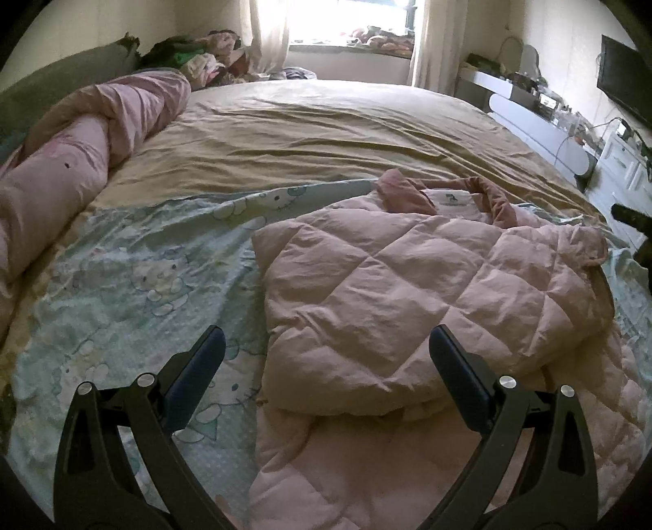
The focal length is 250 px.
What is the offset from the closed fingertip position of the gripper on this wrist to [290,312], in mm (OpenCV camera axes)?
(-26, 5, 55)

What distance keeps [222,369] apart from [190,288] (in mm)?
113

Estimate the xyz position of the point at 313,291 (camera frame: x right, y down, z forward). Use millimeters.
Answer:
(-10, 24, 194)

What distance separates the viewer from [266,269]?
0.23 meters

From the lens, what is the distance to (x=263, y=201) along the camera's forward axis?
1.134ft

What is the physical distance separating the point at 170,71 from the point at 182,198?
2.274ft

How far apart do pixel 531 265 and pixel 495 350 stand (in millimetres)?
105

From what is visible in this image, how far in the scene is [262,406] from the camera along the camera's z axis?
17.3cm

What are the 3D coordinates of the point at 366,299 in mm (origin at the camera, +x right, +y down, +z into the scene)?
(31, 30, 186)

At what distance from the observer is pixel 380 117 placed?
2.126 feet

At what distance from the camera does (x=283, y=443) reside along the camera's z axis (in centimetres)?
14.1

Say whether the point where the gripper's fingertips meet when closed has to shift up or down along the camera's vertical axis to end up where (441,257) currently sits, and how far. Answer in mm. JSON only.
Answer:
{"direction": "up", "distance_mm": 36}

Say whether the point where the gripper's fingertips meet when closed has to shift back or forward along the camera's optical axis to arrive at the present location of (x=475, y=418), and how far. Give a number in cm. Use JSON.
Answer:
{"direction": "back", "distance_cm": 6.9}

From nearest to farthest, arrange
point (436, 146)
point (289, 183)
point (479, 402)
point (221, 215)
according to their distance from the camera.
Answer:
point (479, 402), point (221, 215), point (289, 183), point (436, 146)

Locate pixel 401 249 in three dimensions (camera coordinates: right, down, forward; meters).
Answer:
(0.065, -0.009, 0.211)

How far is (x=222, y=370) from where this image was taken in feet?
0.67

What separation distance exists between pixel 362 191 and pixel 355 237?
16.1 centimetres

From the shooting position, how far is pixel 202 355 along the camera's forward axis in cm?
8.7

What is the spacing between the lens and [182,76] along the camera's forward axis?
63.0cm

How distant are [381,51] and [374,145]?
7.306 feet

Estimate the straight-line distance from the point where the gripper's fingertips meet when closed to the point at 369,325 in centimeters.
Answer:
5.6

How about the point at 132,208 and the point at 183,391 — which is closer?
the point at 183,391

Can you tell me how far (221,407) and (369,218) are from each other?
0.737 ft

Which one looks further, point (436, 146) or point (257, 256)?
point (436, 146)

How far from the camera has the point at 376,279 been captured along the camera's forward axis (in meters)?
0.20

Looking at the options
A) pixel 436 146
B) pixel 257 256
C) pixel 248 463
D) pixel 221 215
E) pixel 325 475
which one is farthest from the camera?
pixel 436 146

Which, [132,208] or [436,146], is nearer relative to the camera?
[132,208]
